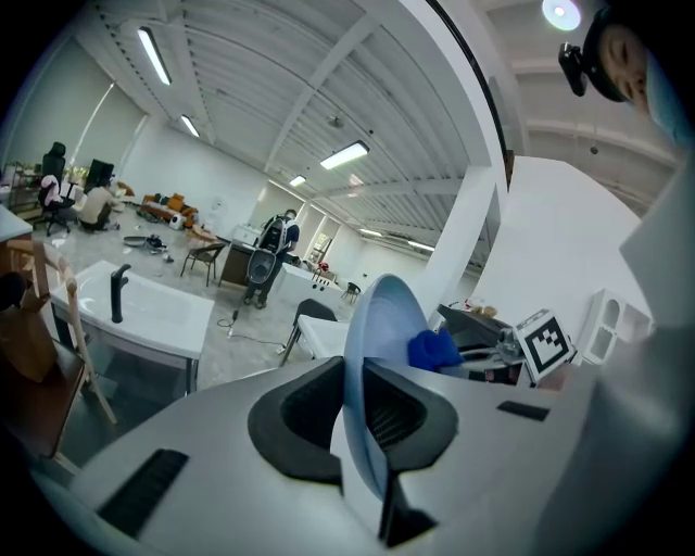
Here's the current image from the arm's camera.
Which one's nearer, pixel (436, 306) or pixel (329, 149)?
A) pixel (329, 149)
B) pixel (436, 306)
B
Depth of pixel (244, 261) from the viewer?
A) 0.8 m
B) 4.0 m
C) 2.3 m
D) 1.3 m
C
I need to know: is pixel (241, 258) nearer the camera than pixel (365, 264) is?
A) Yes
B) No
A
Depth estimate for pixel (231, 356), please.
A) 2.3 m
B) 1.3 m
B
